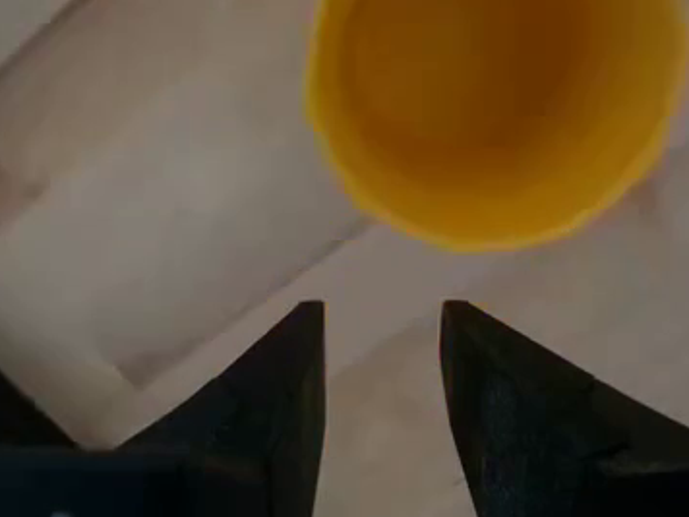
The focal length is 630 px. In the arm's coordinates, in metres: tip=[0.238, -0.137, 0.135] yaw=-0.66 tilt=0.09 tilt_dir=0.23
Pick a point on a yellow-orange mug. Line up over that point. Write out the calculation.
Yellow-orange mug: at (498, 64)
Where the gripper would land: (339, 169)
Gap right in the picture ≈ 0.058 m
Gap up in the picture ≈ 0.041 m
Picture right, in the arm's axes = (cos(yaw), sin(yaw)) = (cos(-0.66), sin(-0.66)) = (0.790, -0.613)
Picture up, in the arm's axes = (-sin(yaw), cos(yaw)) = (0.613, 0.790)
Move = gap right × picture right + gap up × picture up = 0.058 × (0.790, -0.613) + 0.041 × (0.613, 0.790) = (0.071, -0.003) m
New position = tip + move = (0.238, -0.137) + (0.071, -0.003) = (0.309, -0.140) m
Distance to move = √(0.071² + (-0.003)²) = 0.071 m
Already lined up (within 0.02 m)? 0.071 ≥ 0.02, so no
